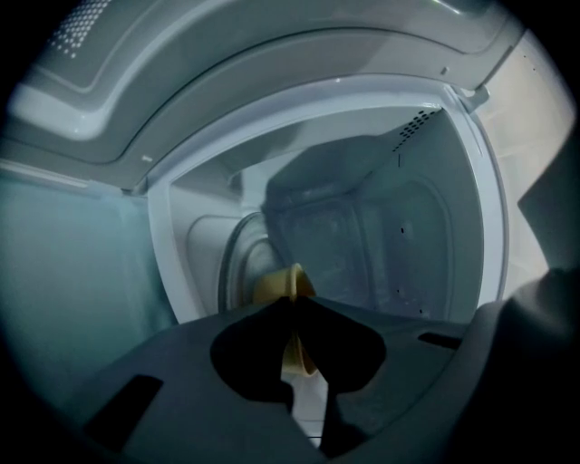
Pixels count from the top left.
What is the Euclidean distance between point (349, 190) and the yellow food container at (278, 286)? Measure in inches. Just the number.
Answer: 9.6
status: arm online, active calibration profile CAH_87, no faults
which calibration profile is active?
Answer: CAH_87
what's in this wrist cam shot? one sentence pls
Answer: A gripper holds a yellowish cup-like object in front of an open, pale appliance-like compartment with a door or lid raised above it.
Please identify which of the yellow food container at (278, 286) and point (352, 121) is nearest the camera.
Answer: point (352, 121)
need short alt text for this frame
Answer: Gripper with a yellow cup-like item at an open white compartment.
